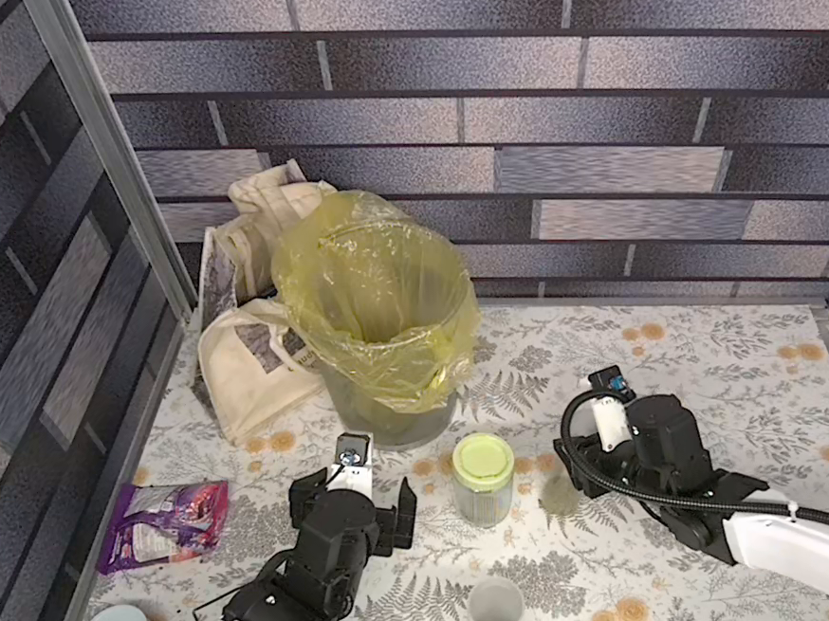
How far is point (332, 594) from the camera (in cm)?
65.0
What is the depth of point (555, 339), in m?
1.185
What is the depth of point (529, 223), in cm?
115.5
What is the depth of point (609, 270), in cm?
123.4
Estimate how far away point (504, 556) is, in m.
0.934
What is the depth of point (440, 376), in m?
0.871
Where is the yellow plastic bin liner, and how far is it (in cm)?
(377, 296), 102.2 cm
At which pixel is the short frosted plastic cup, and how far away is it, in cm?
(495, 604), 76.6 cm
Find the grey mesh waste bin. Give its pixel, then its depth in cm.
(378, 424), 104.2 cm
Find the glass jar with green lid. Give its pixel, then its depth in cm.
(486, 463), 87.3 cm
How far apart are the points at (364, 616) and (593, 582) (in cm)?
30.1
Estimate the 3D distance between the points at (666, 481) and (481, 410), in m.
0.451
